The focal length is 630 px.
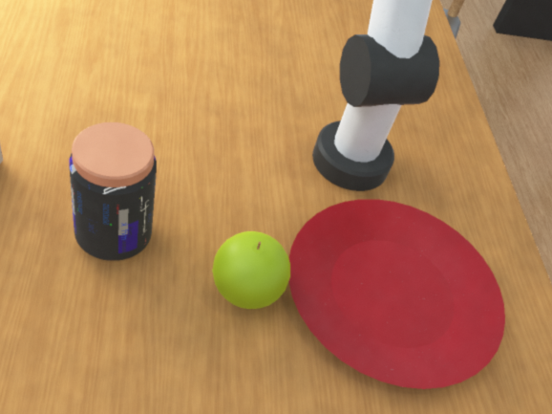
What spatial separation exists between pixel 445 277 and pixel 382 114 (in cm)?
20.9

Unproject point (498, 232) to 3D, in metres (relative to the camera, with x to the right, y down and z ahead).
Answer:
(0.290, 0.034, 0.834)

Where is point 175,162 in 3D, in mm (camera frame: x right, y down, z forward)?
(-127, -56, 801)

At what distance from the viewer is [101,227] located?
25.03 inches

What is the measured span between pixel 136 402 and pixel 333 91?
56.1 cm

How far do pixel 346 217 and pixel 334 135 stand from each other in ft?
0.409

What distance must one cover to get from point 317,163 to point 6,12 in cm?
51.0

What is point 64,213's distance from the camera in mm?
714

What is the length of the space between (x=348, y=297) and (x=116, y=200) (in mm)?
279

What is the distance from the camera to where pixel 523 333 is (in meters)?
0.734

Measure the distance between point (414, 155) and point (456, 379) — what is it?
35.2 centimetres

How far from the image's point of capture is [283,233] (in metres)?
0.760

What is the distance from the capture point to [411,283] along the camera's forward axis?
2.441 ft

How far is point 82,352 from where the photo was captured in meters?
0.609

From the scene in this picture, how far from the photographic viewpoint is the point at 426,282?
74.9 cm

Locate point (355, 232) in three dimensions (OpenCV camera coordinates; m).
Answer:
(0.097, 0.032, 0.773)

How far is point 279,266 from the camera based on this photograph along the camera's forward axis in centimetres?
64.1

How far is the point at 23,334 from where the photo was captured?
1.999 feet
